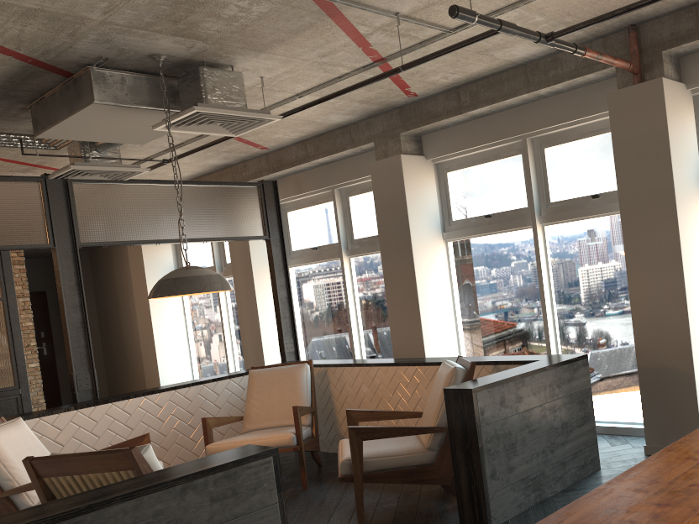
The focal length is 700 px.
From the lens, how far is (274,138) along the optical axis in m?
7.79

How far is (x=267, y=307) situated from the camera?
354 inches

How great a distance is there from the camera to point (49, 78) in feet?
18.1

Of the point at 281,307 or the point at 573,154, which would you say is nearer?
the point at 573,154

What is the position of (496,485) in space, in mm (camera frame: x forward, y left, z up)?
(3965, -828, -1301)

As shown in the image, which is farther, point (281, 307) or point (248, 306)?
point (248, 306)

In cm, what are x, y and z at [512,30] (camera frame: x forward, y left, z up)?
(374, -85, 125)

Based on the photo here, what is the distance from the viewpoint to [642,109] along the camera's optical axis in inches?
181

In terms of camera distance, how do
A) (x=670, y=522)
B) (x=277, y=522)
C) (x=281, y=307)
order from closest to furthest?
(x=670, y=522), (x=277, y=522), (x=281, y=307)

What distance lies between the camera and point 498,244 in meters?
6.46

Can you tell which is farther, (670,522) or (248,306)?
(248,306)

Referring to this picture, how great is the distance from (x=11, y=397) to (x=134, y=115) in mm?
3473

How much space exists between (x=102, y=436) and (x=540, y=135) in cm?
428

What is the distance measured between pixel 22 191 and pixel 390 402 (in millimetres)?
3538

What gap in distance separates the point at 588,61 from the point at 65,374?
11.8 m

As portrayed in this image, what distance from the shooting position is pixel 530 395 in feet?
13.8

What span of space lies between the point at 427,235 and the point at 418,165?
670 mm

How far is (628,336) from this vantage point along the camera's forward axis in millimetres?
5372

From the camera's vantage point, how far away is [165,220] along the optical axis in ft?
24.9

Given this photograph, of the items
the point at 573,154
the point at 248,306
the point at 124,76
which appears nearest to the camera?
the point at 124,76

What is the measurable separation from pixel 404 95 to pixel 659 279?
287cm

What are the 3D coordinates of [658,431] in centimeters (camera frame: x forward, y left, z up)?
(462, -216, -122)

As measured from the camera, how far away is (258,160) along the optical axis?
8754 millimetres
